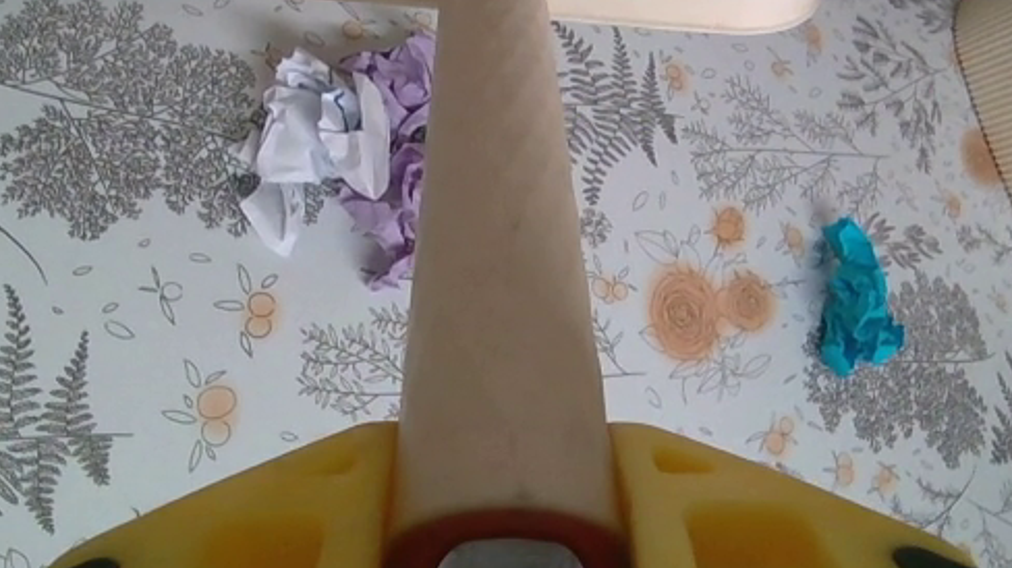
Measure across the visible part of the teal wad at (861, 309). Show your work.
Actual span ≈ 6.9 cm
Edge pixels: (861, 229), (861, 363)
Span in the image = 363 - 229 = 134 px
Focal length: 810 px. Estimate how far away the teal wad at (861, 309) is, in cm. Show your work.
Distance = focal length * actual span / span in the image = 810 * 6.9 / 134 = 41.7 cm
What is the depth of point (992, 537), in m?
0.438
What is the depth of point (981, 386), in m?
0.468
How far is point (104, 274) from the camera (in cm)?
27.5
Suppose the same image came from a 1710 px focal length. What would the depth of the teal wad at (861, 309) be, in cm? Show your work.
Distance = focal length * actual span / span in the image = 1710 * 6.9 / 134 = 88.1 cm
